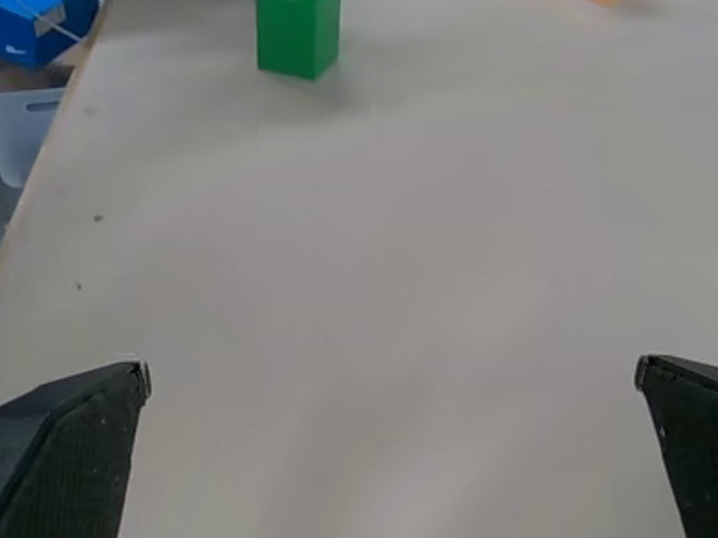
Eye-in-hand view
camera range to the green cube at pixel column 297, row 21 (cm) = 33.5
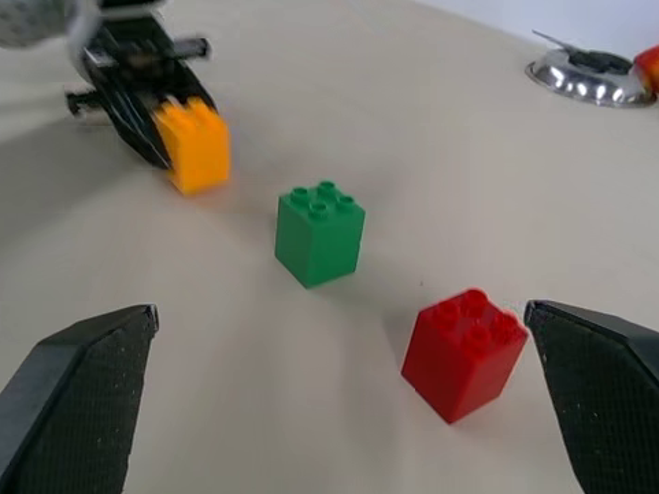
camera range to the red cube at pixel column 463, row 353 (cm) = 18.9
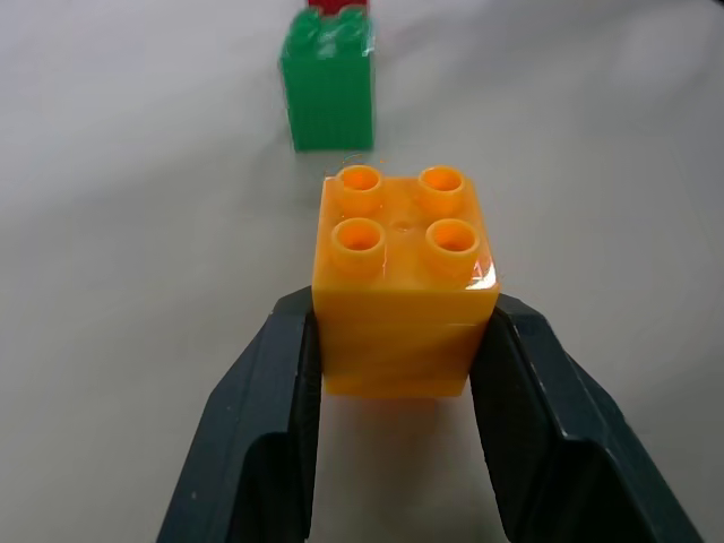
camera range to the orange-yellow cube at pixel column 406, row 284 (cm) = 7.6
